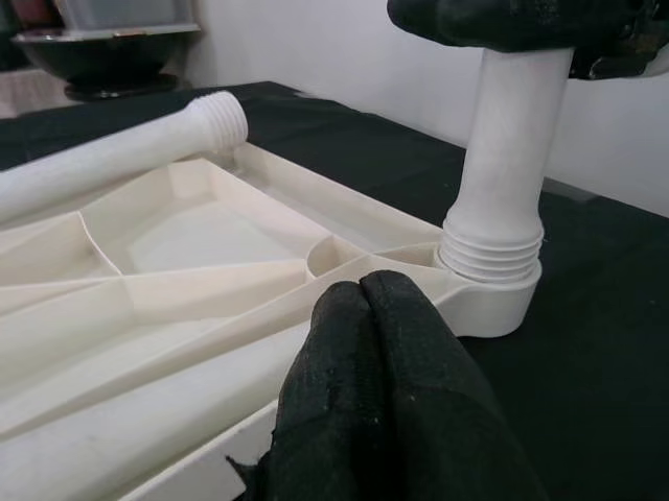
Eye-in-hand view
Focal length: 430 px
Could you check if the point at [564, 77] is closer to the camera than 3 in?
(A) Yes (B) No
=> B
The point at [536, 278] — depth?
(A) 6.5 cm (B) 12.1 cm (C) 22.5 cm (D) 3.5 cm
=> C
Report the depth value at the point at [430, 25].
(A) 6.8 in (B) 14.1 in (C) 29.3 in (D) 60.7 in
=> A
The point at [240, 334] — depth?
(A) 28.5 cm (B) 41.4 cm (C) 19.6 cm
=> C
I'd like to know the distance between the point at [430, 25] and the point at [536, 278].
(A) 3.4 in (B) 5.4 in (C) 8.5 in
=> B
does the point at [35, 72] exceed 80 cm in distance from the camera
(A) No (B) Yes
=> B
